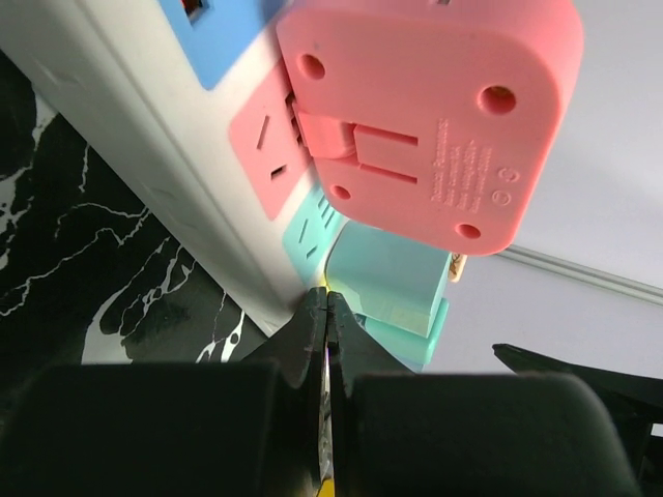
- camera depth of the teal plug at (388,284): 5.8 inches
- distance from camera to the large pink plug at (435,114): 3.0 inches
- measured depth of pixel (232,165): 3.3 inches
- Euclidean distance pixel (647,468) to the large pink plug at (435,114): 10.3 inches
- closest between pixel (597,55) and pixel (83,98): pixel (83,98)
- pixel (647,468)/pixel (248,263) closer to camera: pixel (248,263)
